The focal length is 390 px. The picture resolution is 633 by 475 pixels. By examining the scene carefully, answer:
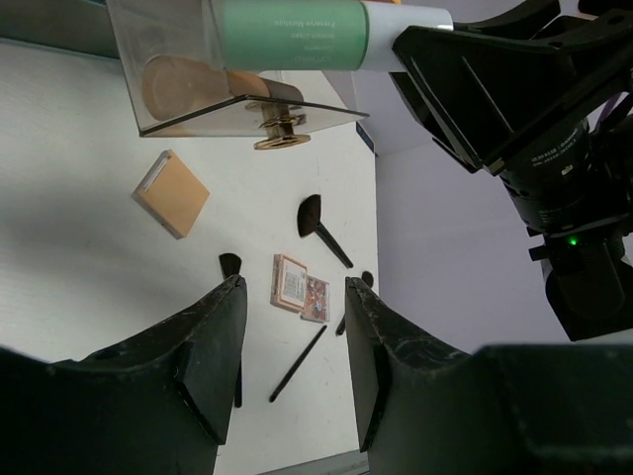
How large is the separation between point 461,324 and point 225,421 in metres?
0.787

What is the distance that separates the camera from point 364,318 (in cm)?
10.1

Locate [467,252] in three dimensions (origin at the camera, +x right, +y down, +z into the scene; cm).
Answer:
(35.0, 2.6, 85.6)

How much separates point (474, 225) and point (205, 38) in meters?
0.821

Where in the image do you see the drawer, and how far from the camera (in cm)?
(228,110), 17.6 cm

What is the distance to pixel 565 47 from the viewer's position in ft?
0.601

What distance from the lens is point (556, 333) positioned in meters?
0.723

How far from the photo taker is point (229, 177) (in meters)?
0.494

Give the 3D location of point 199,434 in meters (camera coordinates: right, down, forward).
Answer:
(-0.026, 0.046, 0.092)

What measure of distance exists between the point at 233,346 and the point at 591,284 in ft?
0.841

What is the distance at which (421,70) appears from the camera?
0.183m

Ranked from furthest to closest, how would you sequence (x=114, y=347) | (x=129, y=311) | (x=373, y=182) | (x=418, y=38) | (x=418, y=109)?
(x=373, y=182)
(x=129, y=311)
(x=418, y=109)
(x=418, y=38)
(x=114, y=347)

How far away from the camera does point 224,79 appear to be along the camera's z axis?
16.4cm

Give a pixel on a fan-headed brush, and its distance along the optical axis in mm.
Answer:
(321, 231), 666 mm

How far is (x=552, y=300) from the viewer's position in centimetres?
28.8

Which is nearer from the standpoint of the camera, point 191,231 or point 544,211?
point 544,211

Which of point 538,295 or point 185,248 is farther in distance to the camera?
point 538,295

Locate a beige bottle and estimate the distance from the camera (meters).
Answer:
(199,89), 0.171 meters

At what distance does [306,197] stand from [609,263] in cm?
45.6

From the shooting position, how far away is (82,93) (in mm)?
340
